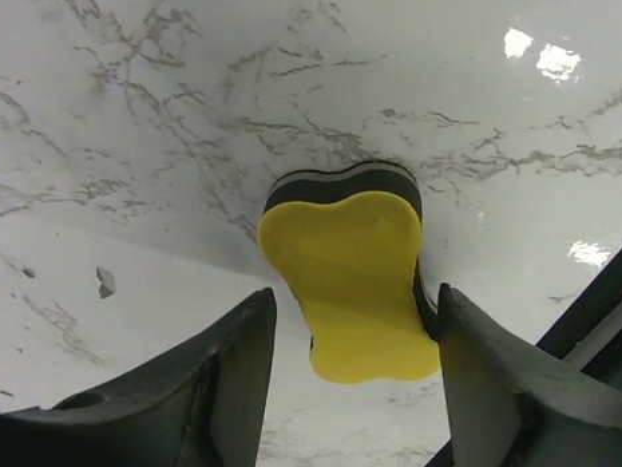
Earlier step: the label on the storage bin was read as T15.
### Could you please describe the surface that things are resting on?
White marble-patterned surface with grey veins

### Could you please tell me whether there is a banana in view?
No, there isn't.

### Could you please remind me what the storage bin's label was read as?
T15

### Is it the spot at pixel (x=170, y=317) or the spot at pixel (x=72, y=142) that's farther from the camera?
spot at pixel (x=170, y=317)

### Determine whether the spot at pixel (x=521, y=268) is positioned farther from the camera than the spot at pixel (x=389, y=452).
nope

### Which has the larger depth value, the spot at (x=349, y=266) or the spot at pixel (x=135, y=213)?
spot at pixel (x=135, y=213)

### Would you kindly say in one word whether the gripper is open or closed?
Open

